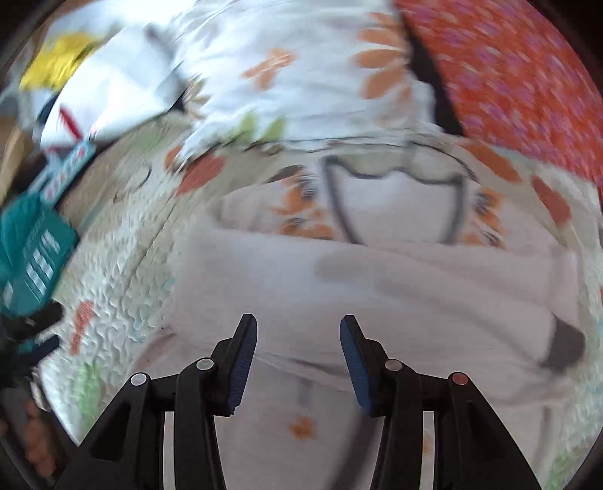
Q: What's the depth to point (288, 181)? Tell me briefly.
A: 9.6 inches.
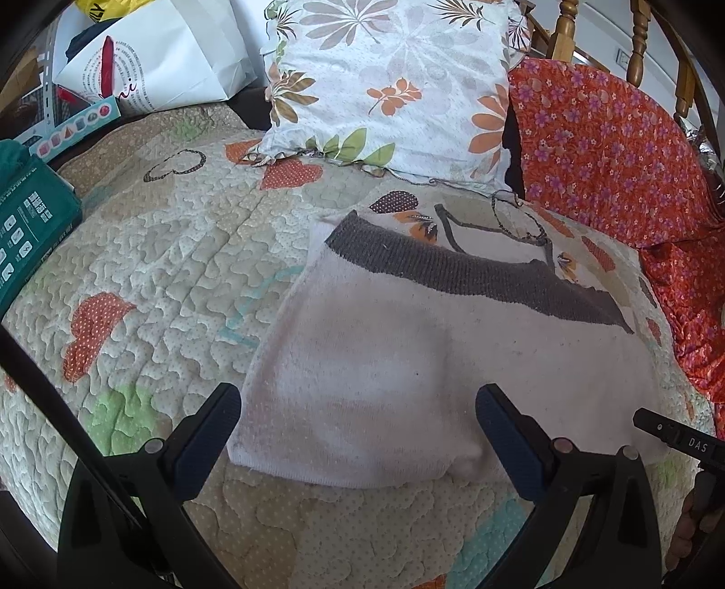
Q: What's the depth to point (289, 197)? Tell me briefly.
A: 12.5 inches.
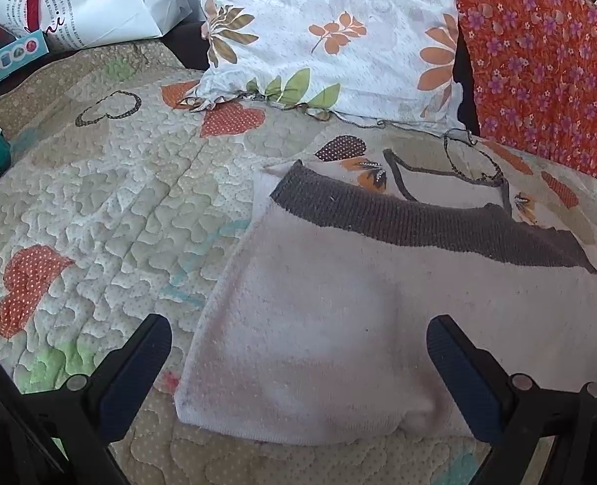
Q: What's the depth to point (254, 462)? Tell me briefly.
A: 5.3 inches.
